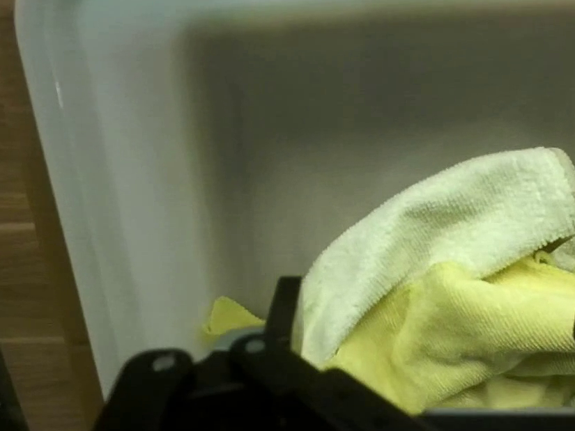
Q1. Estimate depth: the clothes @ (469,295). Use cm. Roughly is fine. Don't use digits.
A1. twenty-two centimetres

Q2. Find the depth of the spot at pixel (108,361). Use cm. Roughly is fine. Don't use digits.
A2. twenty-five centimetres

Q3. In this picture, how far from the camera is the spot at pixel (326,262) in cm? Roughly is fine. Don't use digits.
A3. twenty-seven centimetres

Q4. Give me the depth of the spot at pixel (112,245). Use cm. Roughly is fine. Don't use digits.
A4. twenty-four centimetres

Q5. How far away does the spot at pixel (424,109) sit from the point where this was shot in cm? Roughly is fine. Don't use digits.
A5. twenty-seven centimetres

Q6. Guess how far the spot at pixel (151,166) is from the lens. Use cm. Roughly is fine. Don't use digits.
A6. twenty-eight centimetres

